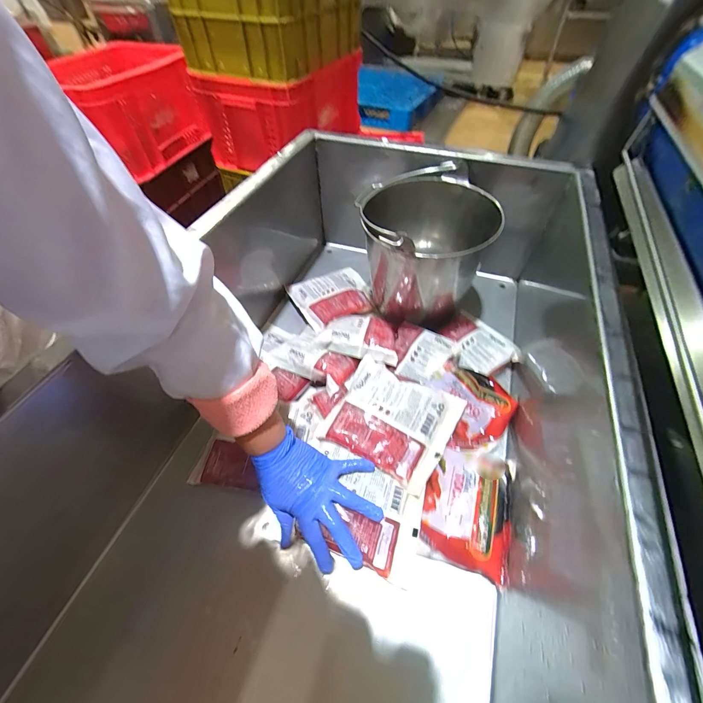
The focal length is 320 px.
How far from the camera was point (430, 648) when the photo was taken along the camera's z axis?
1.200ft

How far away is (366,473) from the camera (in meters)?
0.424

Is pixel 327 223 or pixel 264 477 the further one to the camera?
pixel 327 223

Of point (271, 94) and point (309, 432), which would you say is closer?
point (309, 432)

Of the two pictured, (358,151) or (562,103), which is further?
(562,103)

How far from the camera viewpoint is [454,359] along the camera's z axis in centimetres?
50.4

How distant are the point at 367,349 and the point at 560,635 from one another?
1.369 ft

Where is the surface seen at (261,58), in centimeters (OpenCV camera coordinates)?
(-22.9, -74.4, 80.5)

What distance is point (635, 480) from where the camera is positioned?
218mm

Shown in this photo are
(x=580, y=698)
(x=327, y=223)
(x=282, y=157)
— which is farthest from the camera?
(x=327, y=223)

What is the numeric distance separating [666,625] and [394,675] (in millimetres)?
284

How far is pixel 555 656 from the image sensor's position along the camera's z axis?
1.143ft

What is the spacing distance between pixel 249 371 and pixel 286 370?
7.58 inches

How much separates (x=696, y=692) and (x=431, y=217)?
629 millimetres

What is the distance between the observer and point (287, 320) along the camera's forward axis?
0.628 meters

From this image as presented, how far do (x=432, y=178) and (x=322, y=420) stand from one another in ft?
1.489

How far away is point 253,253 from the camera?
2.214ft

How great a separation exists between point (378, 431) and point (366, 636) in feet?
0.753

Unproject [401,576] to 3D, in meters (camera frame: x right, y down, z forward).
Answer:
(0.062, 0.277, 0.391)

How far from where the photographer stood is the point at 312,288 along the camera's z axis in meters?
0.638

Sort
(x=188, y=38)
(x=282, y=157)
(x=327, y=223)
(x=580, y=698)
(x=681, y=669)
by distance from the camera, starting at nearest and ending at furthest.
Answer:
1. (x=681, y=669)
2. (x=580, y=698)
3. (x=282, y=157)
4. (x=327, y=223)
5. (x=188, y=38)

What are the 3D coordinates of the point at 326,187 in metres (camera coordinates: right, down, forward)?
(-0.052, -0.349, 0.675)

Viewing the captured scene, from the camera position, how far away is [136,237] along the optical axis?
211 millimetres
